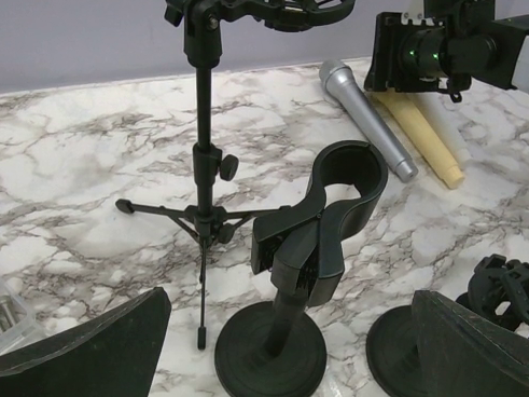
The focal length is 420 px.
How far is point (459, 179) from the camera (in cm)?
58.9
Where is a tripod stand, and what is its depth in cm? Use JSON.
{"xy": [211, 219], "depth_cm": 41.0}
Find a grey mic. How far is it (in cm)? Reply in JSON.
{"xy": [337, 79], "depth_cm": 63.3}
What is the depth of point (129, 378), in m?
0.119
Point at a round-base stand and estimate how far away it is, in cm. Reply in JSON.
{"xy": [266, 383], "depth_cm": 38.7}
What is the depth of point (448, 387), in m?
0.111
